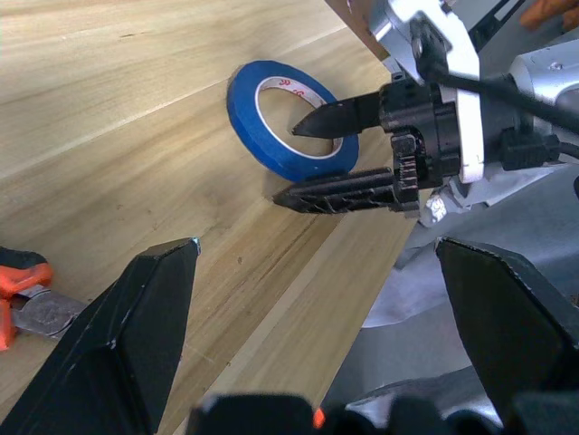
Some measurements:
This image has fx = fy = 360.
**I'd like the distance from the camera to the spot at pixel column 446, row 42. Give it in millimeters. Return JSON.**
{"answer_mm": 154}

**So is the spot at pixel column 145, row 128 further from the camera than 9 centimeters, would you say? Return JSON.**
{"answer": true}

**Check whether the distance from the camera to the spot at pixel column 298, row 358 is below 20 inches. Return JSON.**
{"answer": true}

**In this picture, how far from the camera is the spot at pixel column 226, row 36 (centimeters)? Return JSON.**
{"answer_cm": 28.6}

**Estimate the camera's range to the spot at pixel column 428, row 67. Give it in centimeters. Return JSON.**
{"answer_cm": 13.7}

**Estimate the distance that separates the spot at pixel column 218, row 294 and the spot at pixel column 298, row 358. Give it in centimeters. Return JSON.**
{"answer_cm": 5.7}

